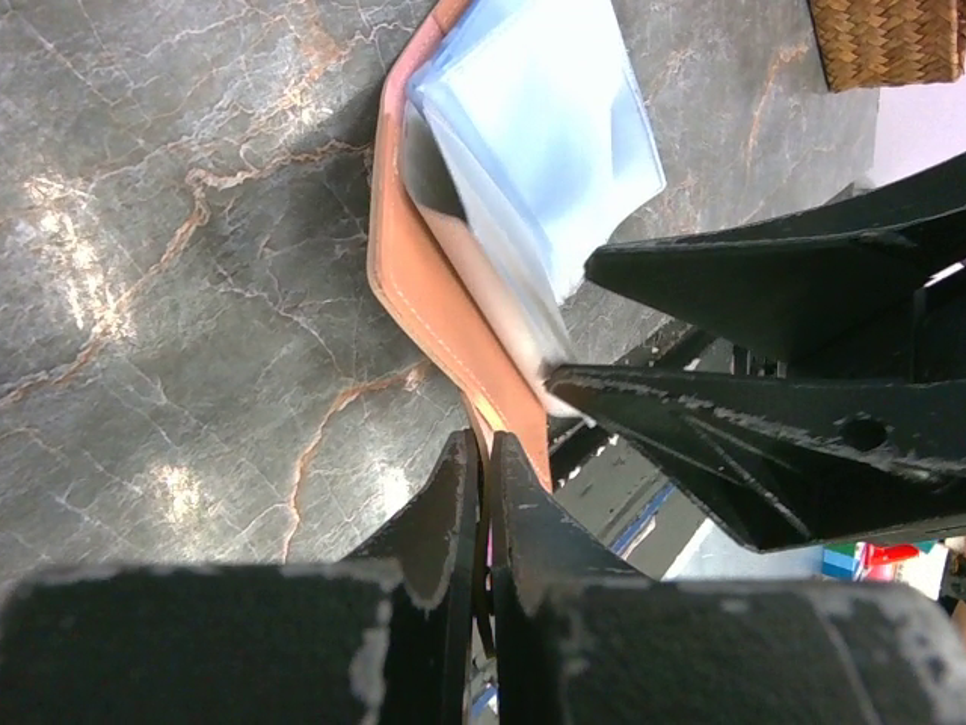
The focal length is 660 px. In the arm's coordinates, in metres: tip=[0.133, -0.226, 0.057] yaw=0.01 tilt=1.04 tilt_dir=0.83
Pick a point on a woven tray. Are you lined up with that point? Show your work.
Woven tray: pixel (891, 41)
Spot straight below the gripper: (348, 408)
Gap right in the picture ~ 0.396 m
Gap up in the picture ~ 0.168 m
Picture right, in the arm's axes = (cos(yaw), sin(yaw)) = (cos(0.01), sin(0.01)) = (1.000, 0.010)
Picture up, in the arm's axes = (-sin(yaw), cos(yaw)) = (-0.010, 1.000)
Move = gap right * picture right + gap up * picture up = 0.396 * (1.000, 0.010) + 0.168 * (-0.010, 1.000) = (0.394, 0.172) m
New position = tip + move = (0.133, -0.226) + (0.394, 0.172) = (0.527, -0.054) m
Distance to move = sqrt(0.394**2 + 0.172**2) = 0.430 m
Lined up (within 0.02 m)? 0.430 >= 0.02, so no
